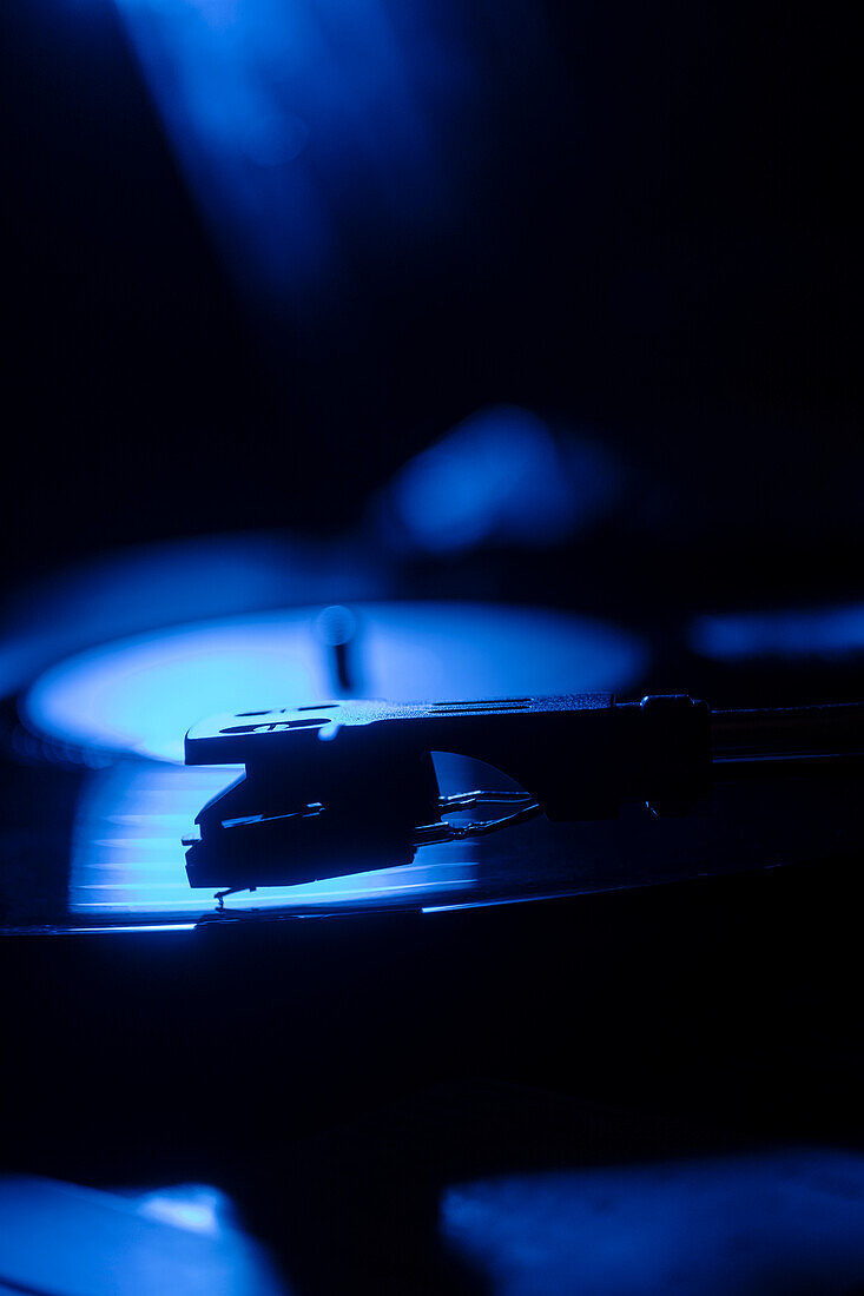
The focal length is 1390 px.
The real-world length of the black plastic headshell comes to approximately 54 millimeters.
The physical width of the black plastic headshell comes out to 15 millimeters.
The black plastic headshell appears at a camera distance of 148 millimeters.
